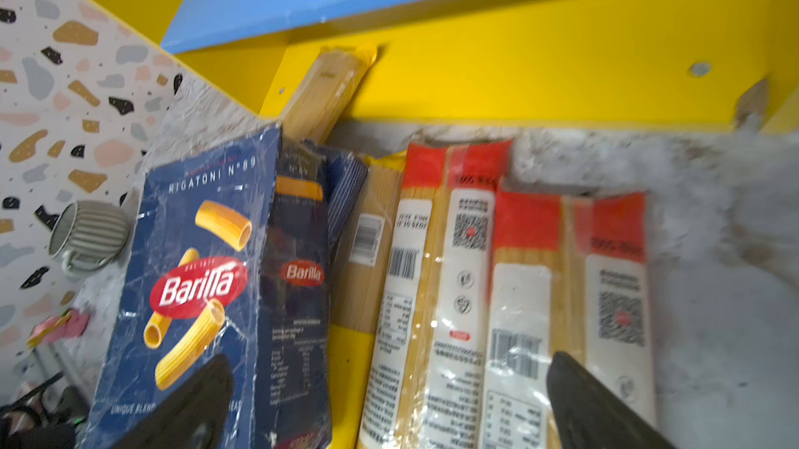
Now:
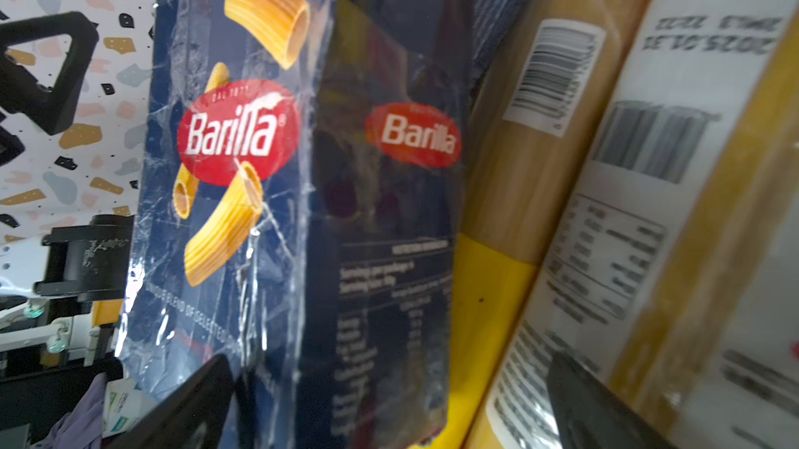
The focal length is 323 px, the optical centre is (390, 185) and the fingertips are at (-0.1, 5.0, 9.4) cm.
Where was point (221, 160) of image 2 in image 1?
[193, 302]
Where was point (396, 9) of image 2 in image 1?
[290, 223]
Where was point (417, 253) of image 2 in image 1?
[305, 325]
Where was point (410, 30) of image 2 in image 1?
[296, 230]
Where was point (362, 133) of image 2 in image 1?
[278, 274]
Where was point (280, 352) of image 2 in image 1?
[241, 384]
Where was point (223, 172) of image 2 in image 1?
[194, 309]
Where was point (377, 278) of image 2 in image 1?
[287, 334]
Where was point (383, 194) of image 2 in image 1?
[288, 299]
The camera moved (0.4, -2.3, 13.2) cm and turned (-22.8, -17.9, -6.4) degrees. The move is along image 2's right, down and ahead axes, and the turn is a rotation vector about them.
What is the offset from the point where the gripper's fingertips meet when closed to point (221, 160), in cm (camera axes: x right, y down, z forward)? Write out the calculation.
Match in image 1: (193, 302)
Lens distortion: small
Corrected for the turn = (193, 302) rotated by (22.8, 17.9, 6.4) degrees = (316, 149)
Disparity in x = 316 - 221 = 95 px
Pixels from centre = 316 - 390 = -74 px
Depth = (focal length · move right - pixels from centre · move ahead) / disparity = (323 · 0.4 - (-74) · 13.2) / 95 = (129.2 - (-976.8)) / 95 = 1106 / 95 = 11.6 cm
Right of the camera = (x - centre x) · depth / focal length = (221 - 390) · 11.6 / 323 = -6.1 cm
Down from the camera = (y - centre y) · depth / focal length = (160 - 185) · 11.6 / 323 = -0.9 cm
From the fingertips = (right, down, depth) - fingertips = (-6.1, -0.9, 11.6) - (-0.1, 5.0, 9.4) = (-6.0, -5.9, 2.2) cm
Would the fingertips close on that exact spot? no
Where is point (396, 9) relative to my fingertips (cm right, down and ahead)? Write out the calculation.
Match in image 1: (290, 223)
Lens distortion: small, but non-square pixels can throw off triangulation
Estimated depth ≈ 8.7 cm
Right of the camera ≈ 0.2 cm
Down from the camera ≈ -4.4 cm
From the fingertips = (right, down, depth) - fingertips = (0.2, -4.4, 8.7) - (-0.1, 5.0, 9.4) = (0.3, -9.4, -0.7) cm
Would the fingertips close on that exact spot? no
